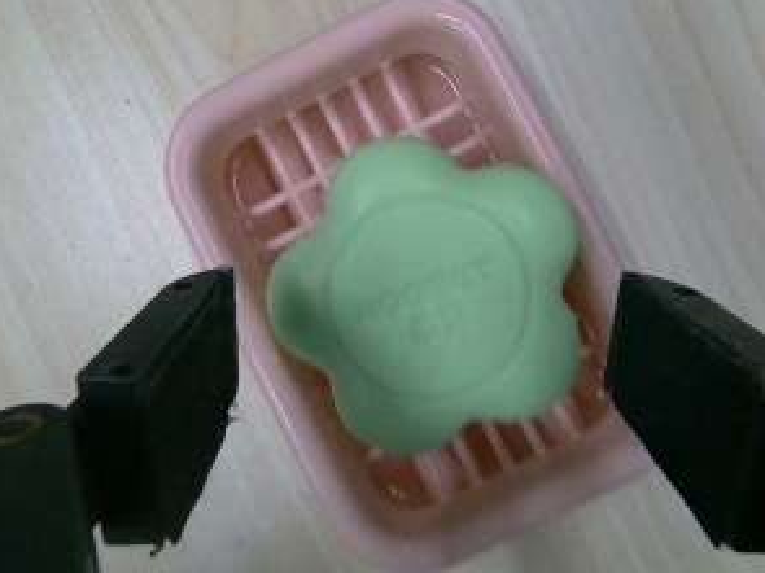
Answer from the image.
Question: Suppose the fingers open to 4 inches. Is the green flower-shaped soap too wide to slip between them?
A. Yes
B. No
Answer: B

Question: From the green flower-shaped soap, which vertical direction in the image leads to the pink soap dish @ (208, 146)? Select up or down.
A. down
B. up
Answer: B

Question: Toward which side of the frame must the green flower-shaped soap be moved to get to the pink soap dish @ (208, 146)? Select left or right.
A. right
B. left
Answer: B

